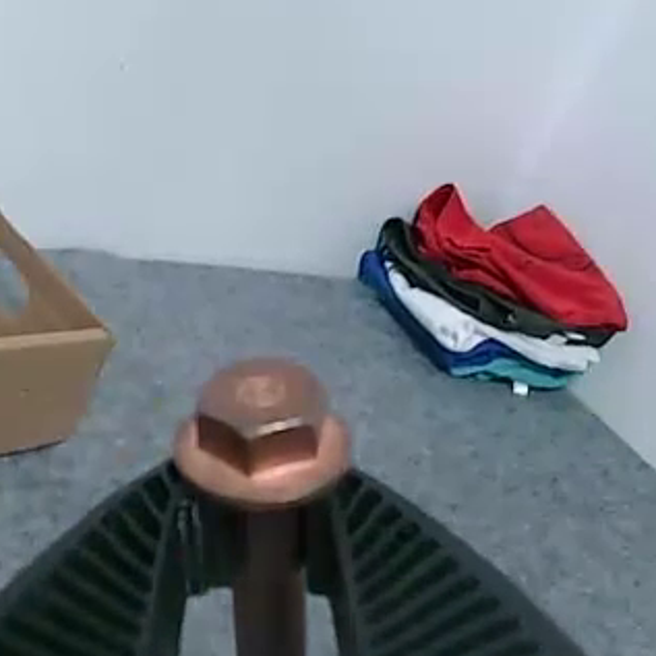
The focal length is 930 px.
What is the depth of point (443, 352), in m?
0.721
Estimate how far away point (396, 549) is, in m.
0.105
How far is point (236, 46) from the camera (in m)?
0.611
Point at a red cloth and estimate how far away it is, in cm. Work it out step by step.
Location: (528, 257)
Endpoints: (421, 207), (616, 292)
Size in pixels = √((616 - 421)² + (292 - 207)²) = 213 px
True size ≈ 18.0 cm
Distance from the camera = focal length · true size / size in pixels = 930 · 18.0 / 213 = 78.6 cm
